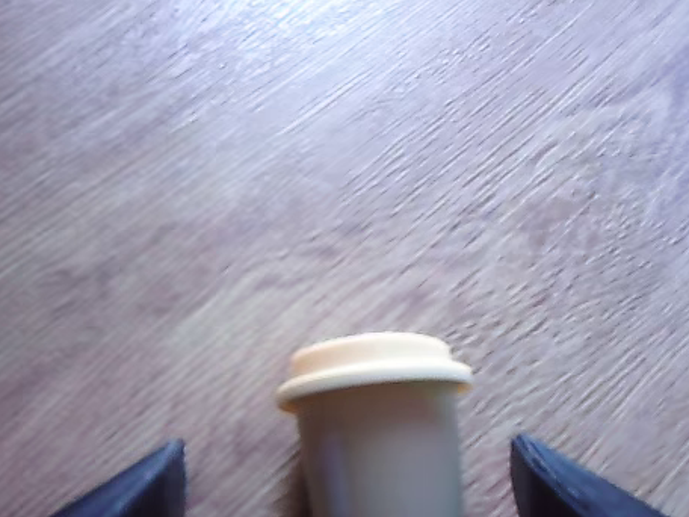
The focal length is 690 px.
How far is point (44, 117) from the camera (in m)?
0.176
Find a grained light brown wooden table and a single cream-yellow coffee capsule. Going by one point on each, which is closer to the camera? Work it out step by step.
Grained light brown wooden table: pixel (133, 167), depth ≈ 17.2 cm
Single cream-yellow coffee capsule: pixel (381, 469), depth ≈ 11.5 cm
Compare the depths: 11.5 < 17.2
Closer to the camera: single cream-yellow coffee capsule
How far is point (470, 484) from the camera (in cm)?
14.4
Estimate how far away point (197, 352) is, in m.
0.150
